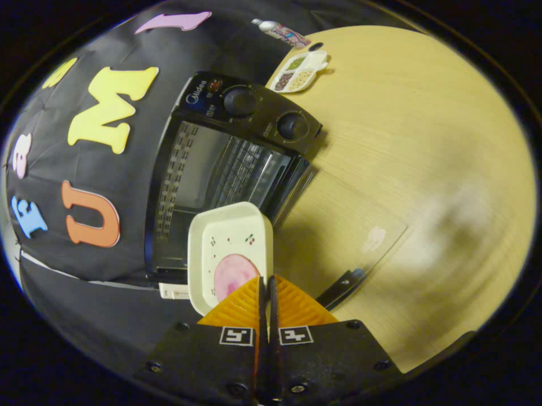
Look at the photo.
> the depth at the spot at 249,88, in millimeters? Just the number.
151
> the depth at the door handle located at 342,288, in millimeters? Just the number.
177
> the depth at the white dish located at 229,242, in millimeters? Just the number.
196
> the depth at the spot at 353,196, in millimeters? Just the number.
197
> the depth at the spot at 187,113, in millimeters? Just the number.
143
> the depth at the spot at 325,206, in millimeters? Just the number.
226
